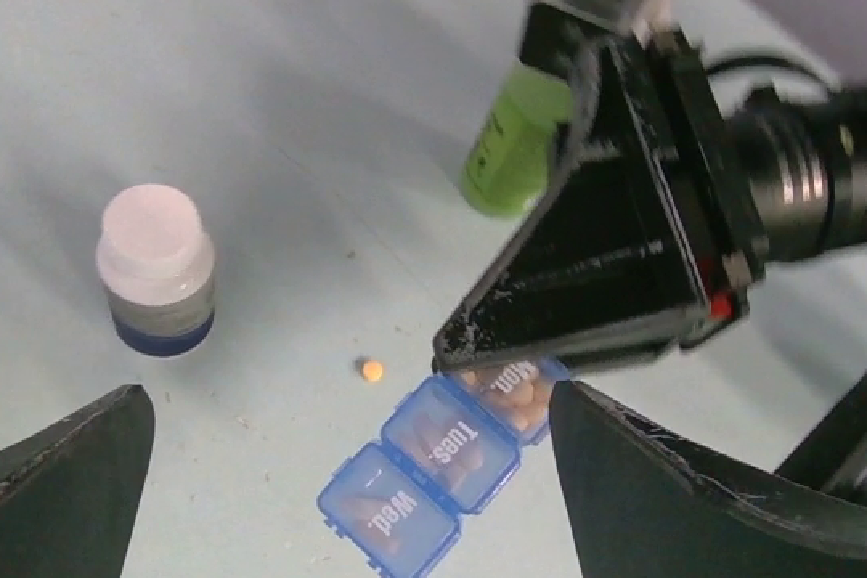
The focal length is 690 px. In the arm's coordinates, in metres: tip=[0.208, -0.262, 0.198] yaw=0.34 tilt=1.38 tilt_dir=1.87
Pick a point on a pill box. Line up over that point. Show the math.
Pill box: pixel (382, 511)
Spot straight below the gripper: (275, 559)
Gap right in the picture ~ 0.022 m
Gap up in the picture ~ -0.006 m, ignoring height (the point only appears above the landing spot because of the viewpoint)
Picture right, in the arm's axes = (cos(yaw), sin(yaw)) = (cos(0.34), sin(0.34)) = (0.943, 0.333)
Picture up, in the arm's axes = (-sin(yaw), cos(yaw)) = (-0.333, 0.943)
Move = gap right * picture right + gap up * picture up = 0.022 * (0.943, 0.333) + (-0.006) * (-0.333, 0.943) = (0.023, 0.002) m
New position = tip + move = (0.208, -0.262) + (0.023, 0.002) = (0.231, -0.260) m
Length of the move = sqrt(0.023**2 + 0.002**2) = 0.023 m
Already lined up (within 0.02 m)? 0.023 >= 0.02, so no
